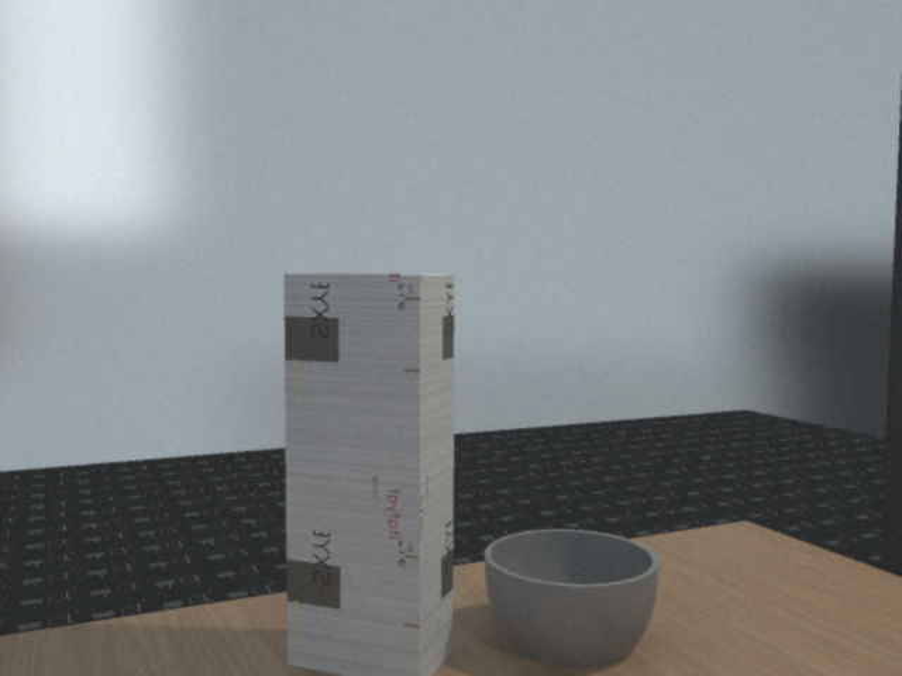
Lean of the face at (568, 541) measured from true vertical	1 degree
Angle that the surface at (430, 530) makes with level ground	90 degrees
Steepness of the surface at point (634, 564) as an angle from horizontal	87 degrees
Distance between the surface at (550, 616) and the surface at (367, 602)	109 millimeters
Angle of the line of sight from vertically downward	86 degrees
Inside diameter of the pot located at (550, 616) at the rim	104 millimeters
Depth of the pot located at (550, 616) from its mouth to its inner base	52 millimeters
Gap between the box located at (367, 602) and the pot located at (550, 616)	23 millimeters
